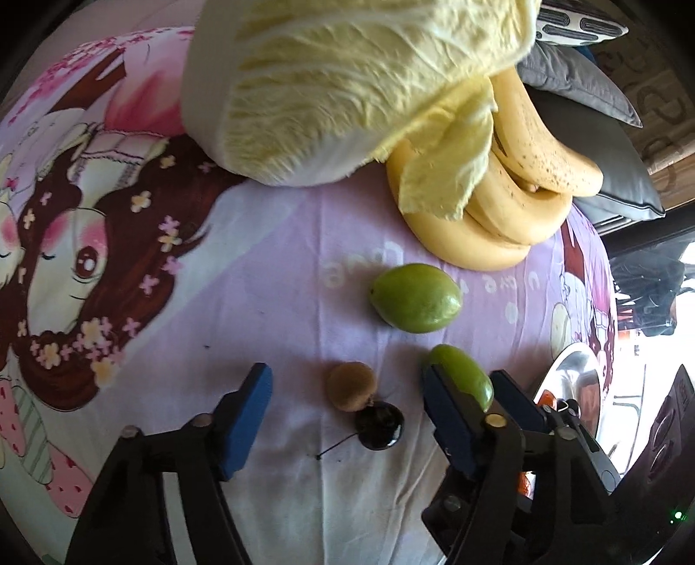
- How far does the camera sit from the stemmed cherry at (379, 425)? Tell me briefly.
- 5 in from the camera.
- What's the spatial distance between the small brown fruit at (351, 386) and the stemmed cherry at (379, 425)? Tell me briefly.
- approx 1 in
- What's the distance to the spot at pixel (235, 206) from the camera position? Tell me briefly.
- Around 5 in.
